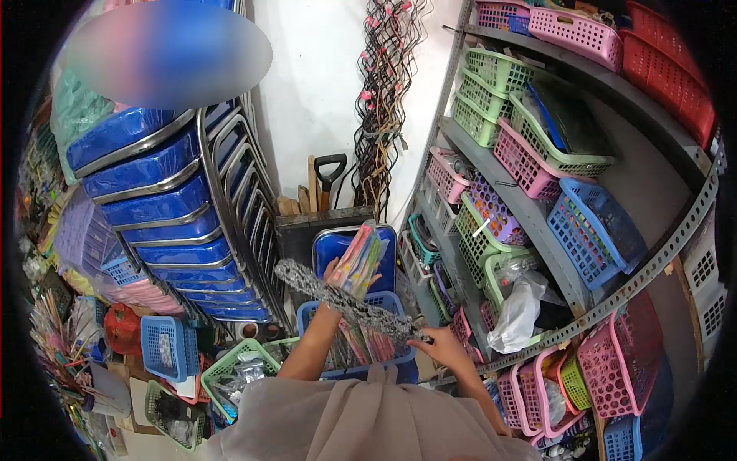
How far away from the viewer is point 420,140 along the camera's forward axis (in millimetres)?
1088

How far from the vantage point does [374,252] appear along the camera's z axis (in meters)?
0.59

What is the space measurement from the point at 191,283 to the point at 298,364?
1.784 ft

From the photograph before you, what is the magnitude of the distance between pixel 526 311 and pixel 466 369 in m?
0.25

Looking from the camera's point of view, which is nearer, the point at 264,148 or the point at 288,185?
the point at 264,148

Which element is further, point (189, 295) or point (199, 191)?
point (189, 295)

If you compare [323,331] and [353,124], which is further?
[353,124]

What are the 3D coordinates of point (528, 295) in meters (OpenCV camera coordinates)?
(0.424, 0.183, 0.526)

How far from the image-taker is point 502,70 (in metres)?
0.55

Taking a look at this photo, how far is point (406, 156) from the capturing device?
3.890 ft

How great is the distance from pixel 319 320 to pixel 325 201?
0.65m

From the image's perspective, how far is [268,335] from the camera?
3.681 ft

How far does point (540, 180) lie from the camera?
0.56 metres

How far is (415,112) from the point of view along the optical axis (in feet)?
3.18

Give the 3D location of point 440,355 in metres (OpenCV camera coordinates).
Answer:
(0.135, 0.257, 0.412)

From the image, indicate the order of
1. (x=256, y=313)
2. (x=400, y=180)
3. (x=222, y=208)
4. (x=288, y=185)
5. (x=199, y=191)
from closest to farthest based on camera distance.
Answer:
(x=199, y=191)
(x=222, y=208)
(x=256, y=313)
(x=288, y=185)
(x=400, y=180)

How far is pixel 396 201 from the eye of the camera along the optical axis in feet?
4.46

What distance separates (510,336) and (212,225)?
0.78 m

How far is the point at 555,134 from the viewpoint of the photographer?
455 mm

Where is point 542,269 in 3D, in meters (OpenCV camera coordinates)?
(0.577, 0.140, 0.646)

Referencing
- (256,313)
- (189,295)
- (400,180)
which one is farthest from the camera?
(400,180)

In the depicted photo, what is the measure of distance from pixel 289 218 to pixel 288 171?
0.24 m

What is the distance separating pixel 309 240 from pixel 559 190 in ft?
3.30
